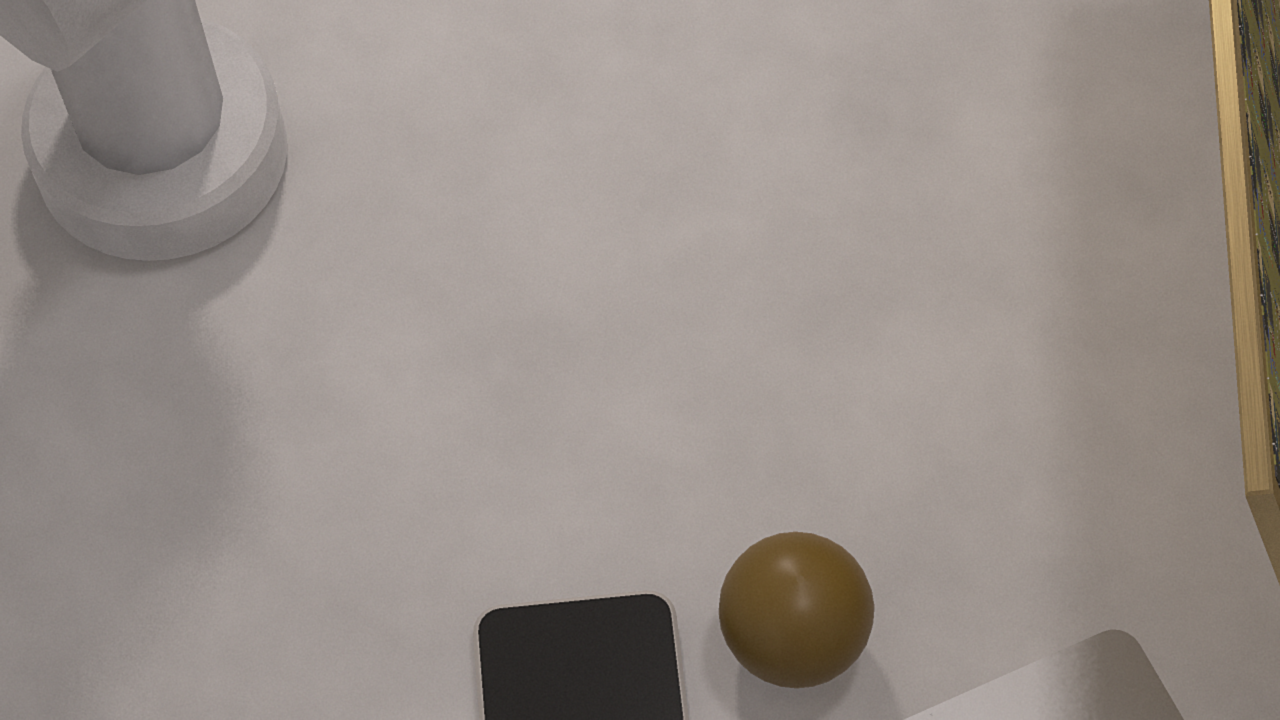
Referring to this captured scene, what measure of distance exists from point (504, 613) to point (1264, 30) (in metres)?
0.352

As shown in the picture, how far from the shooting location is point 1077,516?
902mm

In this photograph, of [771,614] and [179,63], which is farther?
[179,63]

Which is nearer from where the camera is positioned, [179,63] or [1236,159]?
[1236,159]

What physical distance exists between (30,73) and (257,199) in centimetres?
12.8

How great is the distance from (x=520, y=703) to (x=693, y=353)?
0.538 feet

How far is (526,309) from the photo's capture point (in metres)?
0.947

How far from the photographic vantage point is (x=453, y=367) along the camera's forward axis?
0.935 metres

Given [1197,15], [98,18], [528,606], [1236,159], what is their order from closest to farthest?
[1236,159]
[98,18]
[528,606]
[1197,15]

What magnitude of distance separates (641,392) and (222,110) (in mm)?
206

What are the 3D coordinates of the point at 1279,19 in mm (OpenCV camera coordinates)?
(252, -134, 924)

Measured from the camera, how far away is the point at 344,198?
0.973 m

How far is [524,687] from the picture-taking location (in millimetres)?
862

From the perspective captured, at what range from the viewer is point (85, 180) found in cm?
93.6

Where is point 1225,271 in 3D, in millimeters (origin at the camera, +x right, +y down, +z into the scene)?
(238, -36, 953)

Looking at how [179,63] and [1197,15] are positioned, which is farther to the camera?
[1197,15]

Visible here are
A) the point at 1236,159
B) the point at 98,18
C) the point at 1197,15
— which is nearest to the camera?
the point at 1236,159

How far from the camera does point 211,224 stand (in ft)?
3.098

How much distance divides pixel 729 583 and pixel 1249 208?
0.774ft

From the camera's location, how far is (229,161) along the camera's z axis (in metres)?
0.940

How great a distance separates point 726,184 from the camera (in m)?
0.975

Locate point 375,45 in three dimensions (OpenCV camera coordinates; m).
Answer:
(-0.114, -0.135, 1.009)

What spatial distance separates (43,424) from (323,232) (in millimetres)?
137
